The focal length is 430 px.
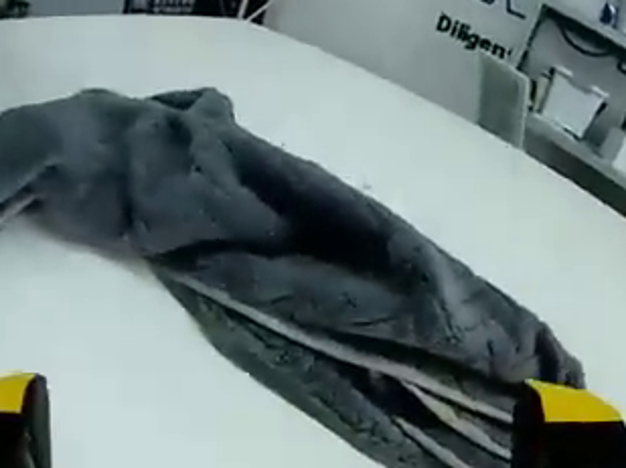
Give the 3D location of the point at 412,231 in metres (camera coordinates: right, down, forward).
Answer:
(0.055, 0.000, 0.232)

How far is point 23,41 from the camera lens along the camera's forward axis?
0.50m

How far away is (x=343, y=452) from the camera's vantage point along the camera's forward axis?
0.20 meters

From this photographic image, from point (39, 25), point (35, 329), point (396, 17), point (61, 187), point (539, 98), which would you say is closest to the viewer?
point (35, 329)

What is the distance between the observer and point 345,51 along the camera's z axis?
256.7cm

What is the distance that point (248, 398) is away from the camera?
20.7 centimetres

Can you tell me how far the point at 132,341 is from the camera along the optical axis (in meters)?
0.21

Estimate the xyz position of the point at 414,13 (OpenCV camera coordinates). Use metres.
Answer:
(0.645, -1.331, 2.310)

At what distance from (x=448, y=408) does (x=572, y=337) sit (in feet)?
0.69

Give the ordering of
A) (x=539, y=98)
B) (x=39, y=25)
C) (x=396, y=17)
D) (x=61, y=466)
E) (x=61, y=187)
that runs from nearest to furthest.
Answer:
(x=61, y=466) → (x=61, y=187) → (x=39, y=25) → (x=539, y=98) → (x=396, y=17)

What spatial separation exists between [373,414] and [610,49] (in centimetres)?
256.8

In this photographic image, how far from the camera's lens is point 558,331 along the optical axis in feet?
1.11

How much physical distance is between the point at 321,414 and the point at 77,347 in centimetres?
13.0

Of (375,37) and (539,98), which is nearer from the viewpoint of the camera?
(539,98)

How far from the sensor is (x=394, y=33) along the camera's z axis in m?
2.41

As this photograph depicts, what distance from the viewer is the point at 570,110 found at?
1742 millimetres

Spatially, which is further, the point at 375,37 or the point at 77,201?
the point at 375,37

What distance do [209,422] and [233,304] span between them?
0.220 feet

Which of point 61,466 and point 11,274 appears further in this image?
point 11,274

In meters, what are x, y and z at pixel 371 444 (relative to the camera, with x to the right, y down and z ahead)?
(0.032, 0.110, 0.203)

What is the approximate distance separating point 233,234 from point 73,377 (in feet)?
0.39

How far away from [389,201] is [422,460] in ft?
0.93

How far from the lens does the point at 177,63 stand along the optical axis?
596mm
